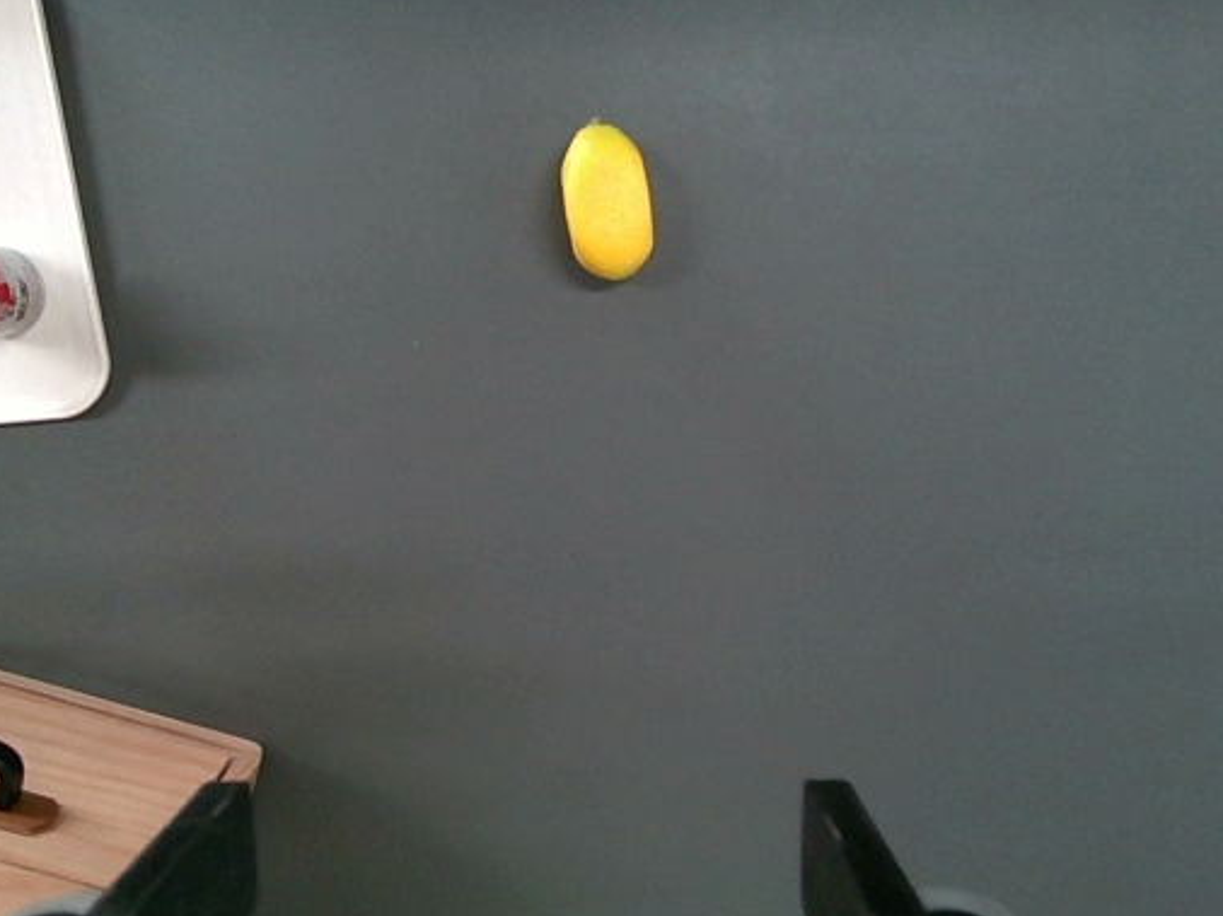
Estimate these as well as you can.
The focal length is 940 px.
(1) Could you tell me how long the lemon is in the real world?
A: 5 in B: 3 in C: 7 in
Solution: B
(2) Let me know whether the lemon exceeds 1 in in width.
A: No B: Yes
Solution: B
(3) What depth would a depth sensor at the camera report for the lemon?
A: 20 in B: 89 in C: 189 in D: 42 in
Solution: A
